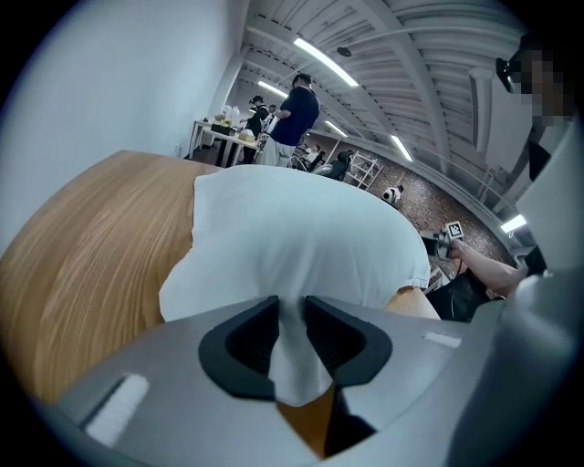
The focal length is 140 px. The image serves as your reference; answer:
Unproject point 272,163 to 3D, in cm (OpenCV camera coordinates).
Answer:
(-20.8, -76.9, 146.7)

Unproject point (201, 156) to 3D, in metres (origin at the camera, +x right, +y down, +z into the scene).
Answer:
(-1.979, -1.662, 2.521)

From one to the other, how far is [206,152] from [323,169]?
3.085 metres

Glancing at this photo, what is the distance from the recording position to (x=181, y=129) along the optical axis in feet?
4.556

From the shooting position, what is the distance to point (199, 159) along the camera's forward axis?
2396mm

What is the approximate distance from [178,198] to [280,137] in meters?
1.382

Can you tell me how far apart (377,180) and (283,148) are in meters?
4.735

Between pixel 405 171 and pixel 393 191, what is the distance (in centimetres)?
128.7

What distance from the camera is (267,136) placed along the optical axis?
1408 millimetres

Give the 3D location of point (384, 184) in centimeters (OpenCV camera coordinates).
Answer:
(344.3, -171.6, 435.6)

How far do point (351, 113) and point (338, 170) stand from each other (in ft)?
14.482

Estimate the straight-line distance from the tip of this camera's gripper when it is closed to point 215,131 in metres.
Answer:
1.961

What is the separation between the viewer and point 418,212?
11.231 ft

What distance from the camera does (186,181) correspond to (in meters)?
0.308

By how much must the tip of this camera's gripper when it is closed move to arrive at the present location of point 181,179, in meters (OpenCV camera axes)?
(-0.308, -0.196, 0.196)

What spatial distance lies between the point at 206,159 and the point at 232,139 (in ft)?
6.004

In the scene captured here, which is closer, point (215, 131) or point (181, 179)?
point (181, 179)

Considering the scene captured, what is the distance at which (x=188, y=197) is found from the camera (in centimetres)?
26.9

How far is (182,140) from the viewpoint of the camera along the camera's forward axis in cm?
159.2

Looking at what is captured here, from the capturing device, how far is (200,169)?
39.4 centimetres

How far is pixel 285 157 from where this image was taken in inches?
61.36
